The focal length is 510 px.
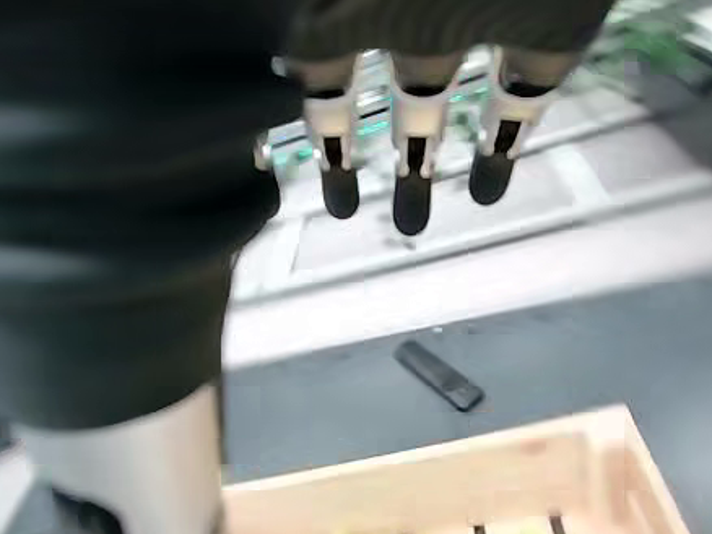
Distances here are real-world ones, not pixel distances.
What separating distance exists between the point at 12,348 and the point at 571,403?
2.055 feet

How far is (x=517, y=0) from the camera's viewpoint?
7.5 centimetres

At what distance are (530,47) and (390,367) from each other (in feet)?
2.19

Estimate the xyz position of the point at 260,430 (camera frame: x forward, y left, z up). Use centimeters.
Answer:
(70.8, 13.7, -23.5)

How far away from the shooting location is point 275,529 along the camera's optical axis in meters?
0.51

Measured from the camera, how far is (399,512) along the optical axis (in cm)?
48.7

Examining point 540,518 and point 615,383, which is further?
point 615,383

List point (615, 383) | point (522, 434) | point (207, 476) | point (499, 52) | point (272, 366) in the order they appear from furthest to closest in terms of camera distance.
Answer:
point (272, 366)
point (615, 383)
point (522, 434)
point (499, 52)
point (207, 476)

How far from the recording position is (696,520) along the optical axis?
451mm

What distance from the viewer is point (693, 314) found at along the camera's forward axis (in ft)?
2.10

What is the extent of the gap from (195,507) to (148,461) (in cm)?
1.1

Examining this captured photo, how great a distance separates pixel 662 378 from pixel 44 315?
661 mm

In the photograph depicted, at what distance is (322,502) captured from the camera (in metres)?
0.48

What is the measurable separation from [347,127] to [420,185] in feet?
0.15

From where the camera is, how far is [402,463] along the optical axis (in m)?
0.46

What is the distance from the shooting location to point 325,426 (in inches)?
26.66

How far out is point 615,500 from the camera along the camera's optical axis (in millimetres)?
444

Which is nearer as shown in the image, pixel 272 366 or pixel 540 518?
pixel 540 518

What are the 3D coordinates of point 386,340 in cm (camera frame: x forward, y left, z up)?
(78.6, -4.6, -11.4)

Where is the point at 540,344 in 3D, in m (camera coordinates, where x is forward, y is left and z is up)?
(0.679, -0.243, -0.104)

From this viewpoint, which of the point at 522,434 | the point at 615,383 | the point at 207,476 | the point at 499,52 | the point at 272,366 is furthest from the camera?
the point at 272,366

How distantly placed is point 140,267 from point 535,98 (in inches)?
4.35

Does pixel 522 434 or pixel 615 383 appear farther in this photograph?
pixel 615 383
